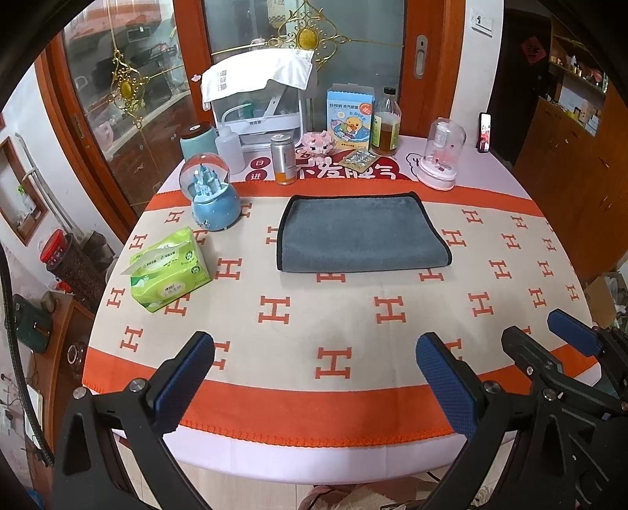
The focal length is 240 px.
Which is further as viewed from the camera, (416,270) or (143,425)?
(416,270)

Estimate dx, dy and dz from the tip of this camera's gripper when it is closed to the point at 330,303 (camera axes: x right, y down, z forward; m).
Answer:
(0.028, 0.021, 0.227)

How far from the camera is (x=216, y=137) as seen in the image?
0.522m

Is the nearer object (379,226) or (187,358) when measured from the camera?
(187,358)

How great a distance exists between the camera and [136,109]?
1.996 feet

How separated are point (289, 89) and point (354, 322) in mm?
567

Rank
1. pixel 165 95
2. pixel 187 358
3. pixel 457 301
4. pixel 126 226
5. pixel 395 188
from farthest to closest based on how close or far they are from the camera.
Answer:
pixel 126 226 → pixel 165 95 → pixel 395 188 → pixel 457 301 → pixel 187 358

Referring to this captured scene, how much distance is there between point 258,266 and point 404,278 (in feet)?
0.798

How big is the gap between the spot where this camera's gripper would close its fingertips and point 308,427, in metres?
0.209

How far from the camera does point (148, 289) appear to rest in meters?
0.313

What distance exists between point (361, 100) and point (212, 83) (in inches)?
15.19

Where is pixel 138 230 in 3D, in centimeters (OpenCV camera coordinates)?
(-43.0, -8.8, 48.2)

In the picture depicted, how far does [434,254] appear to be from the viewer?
14.55 inches

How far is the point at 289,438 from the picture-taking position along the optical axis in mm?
246

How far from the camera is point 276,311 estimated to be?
1.156 feet

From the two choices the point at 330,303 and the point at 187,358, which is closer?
the point at 187,358

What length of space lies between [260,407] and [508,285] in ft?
1.575

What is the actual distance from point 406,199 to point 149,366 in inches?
22.46

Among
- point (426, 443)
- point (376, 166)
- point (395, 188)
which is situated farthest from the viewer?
point (376, 166)

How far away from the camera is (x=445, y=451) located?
0.214m

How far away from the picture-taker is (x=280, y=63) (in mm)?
426

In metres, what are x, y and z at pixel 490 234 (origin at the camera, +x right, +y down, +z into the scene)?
(0.397, -0.069, 0.428)

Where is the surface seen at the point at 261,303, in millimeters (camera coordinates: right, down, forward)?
(-78, 57, 361)

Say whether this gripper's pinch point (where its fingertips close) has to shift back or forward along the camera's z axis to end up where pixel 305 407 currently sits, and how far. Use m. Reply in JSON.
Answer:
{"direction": "forward", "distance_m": 0.140}

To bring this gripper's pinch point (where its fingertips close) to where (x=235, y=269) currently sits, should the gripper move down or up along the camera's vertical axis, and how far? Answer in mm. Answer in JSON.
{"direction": "up", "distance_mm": 29}

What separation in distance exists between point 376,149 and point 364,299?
18.06 inches

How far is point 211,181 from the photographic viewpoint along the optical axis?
401 mm
